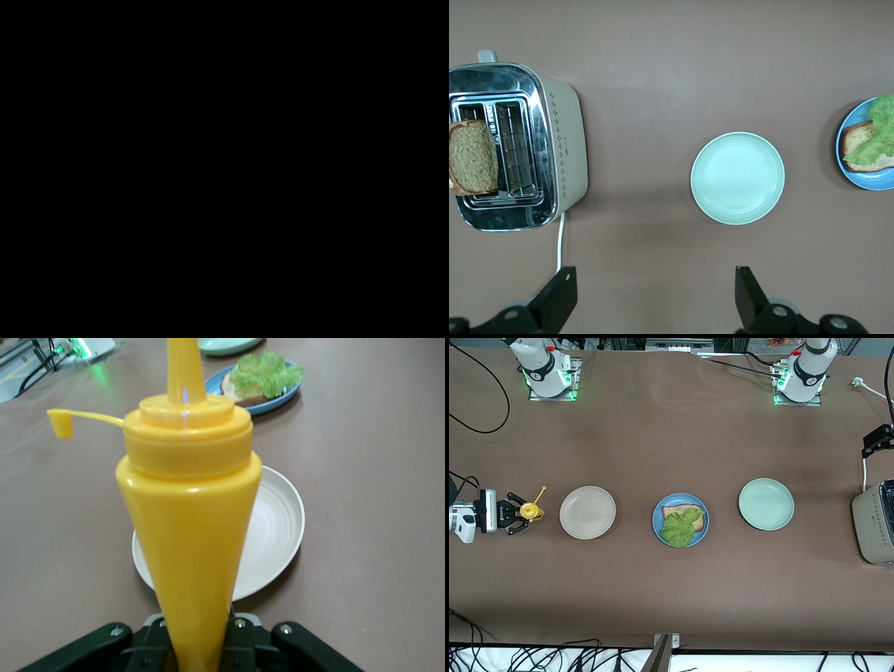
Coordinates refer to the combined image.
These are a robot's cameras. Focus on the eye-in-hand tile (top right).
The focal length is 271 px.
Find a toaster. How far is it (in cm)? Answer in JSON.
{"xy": [563, 146], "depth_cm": 43.9}
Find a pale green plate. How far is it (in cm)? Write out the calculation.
Location: (737, 177)
Edges: (704, 211), (771, 144)
Size in pixels = sqrt((771 - 704)^2 + (211 - 144)^2) = 95 px
Physical size: about 20.0 cm
Depth = focal length * physical size / size in pixels = 271 * 20.0 / 95 = 57.1 cm
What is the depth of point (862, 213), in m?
0.602
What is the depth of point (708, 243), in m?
0.607
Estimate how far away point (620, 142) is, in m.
0.574
